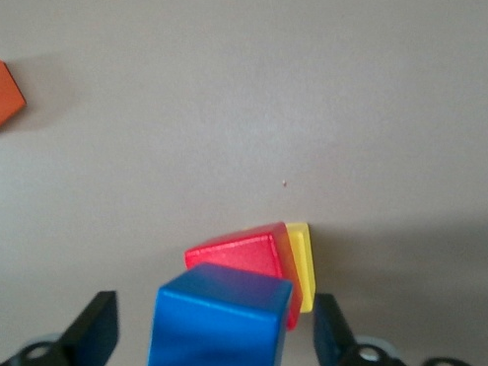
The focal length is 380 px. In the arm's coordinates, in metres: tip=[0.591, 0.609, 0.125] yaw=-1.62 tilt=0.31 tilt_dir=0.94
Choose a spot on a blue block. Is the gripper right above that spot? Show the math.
Blue block: at (219, 319)
Where the gripper would land: (219, 307)
Gap right in the image ≈ 0.008 m
Gap up in the image ≈ 0.003 m
Image right, in the arm's axes = (cos(yaw), sin(yaw)) = (cos(-1.62), sin(-1.62)) = (-0.049, -0.999)
Image up, in the arm's axes = (-sin(yaw), cos(yaw)) = (0.999, -0.049)
Move = gap right * image right + gap up * image up = 0.008 * (-0.049, -0.999) + 0.003 * (0.999, -0.049) = (0.003, -0.008) m
Target = tip + move = (0.591, 0.609) + (0.003, -0.008) = (0.594, 0.601) m
Distance to move = sqrt(0.003^2 + (-0.008)^2) = 0.009 m
Lined up (within 0.02 m)? 0.009 < 0.02, so yes
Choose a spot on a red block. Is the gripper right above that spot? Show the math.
Red block: at (258, 250)
Where the gripper would land: (219, 307)
Gap right in the image ≈ 0.012 m
Gap up in the image ≈ 0.021 m
Image right, in the arm's axes = (cos(yaw), sin(yaw)) = (cos(-1.62), sin(-1.62)) = (-0.049, -0.999)
Image up, in the arm's axes = (-sin(yaw), cos(yaw)) = (0.999, -0.049)
Move = gap right * image right + gap up * image up = 0.012 * (-0.049, -0.999) + 0.021 * (0.999, -0.049) = (0.020, -0.013) m
Target = tip + move = (0.591, 0.609) + (0.020, -0.013) = (0.611, 0.596) m
Distance to move = sqrt(0.020^2 + (-0.013)^2) = 0.024 m
Lined up (within 0.02 m)? 0.024 >= 0.02, so no
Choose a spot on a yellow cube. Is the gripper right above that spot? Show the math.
Yellow cube: at (298, 230)
Where the gripper would land: (219, 307)
Gap right in the image ≈ 0.024 m
Gap up in the image ≈ 0.024 m
Image right, in the arm's axes = (cos(yaw), sin(yaw)) = (cos(-1.62), sin(-1.62)) = (-0.049, -0.999)
Image up, in the arm's axes = (-sin(yaw), cos(yaw)) = (0.999, -0.049)
Move = gap right * image right + gap up * image up = 0.024 * (-0.049, -0.999) + 0.024 * (0.999, -0.049) = (0.023, -0.025) m
Target = tip + move = (0.591, 0.609) + (0.023, -0.025) = (0.614, 0.584) m
Distance to move = sqrt(0.023^2 + (-0.025)^2) = 0.034 m
Lined up (within 0.02 m)? 0.034 >= 0.02, so no
